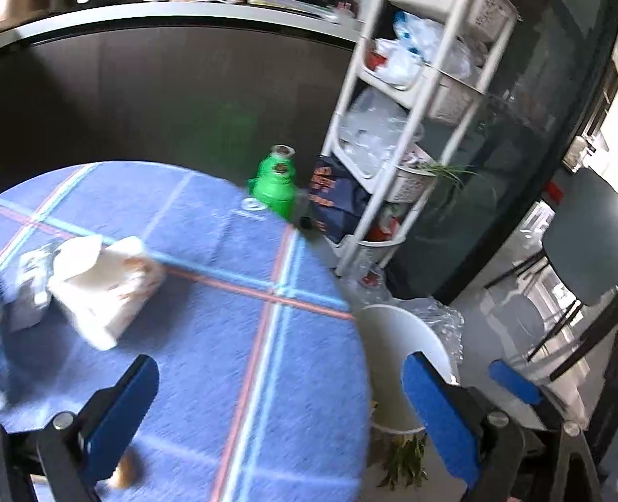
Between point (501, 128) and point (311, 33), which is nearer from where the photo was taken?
point (501, 128)

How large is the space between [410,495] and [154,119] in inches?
58.01

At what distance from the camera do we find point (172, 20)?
66.7cm

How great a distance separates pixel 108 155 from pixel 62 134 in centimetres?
21.2

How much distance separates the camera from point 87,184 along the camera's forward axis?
0.321m

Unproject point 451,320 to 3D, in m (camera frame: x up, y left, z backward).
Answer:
(-0.209, -0.454, -0.861)

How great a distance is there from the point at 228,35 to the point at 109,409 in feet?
3.474

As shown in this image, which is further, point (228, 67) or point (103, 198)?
point (228, 67)

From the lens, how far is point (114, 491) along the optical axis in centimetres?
12.5

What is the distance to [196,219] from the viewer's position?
1.079ft

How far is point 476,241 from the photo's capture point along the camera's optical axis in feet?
2.595

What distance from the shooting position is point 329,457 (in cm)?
19.3

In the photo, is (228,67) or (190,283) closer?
(190,283)

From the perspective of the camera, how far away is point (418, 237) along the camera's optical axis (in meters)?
1.004

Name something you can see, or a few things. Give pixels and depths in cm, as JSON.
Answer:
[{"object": "white crumpled paper carton", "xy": [107, 283], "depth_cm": 19.4}, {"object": "small brown scrap", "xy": [124, 472], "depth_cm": 13.6}, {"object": "round table", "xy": [232, 337], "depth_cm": 24.5}]

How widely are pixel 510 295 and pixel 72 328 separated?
6.387ft

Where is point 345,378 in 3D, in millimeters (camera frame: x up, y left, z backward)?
(-111, -33, -245)

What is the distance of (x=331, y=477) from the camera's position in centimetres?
18.1
